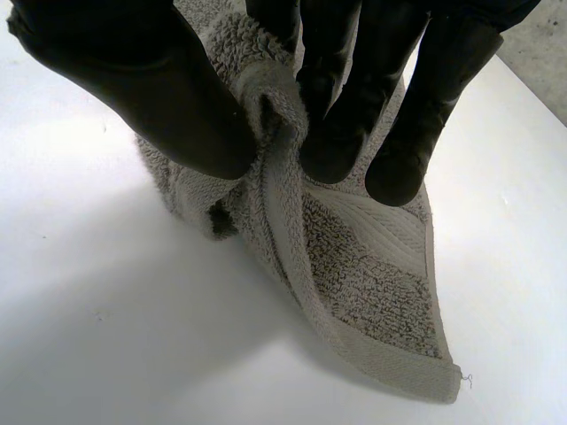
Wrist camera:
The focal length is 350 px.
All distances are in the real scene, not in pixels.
dist the point at (314, 305) to the point at (137, 321): 76 millimeters
the point at (126, 391)/the point at (558, 117) closer to camera: the point at (126, 391)
distance camera to the point at (314, 305): 161 millimeters
measured depth of the point at (51, 283): 134 millimeters
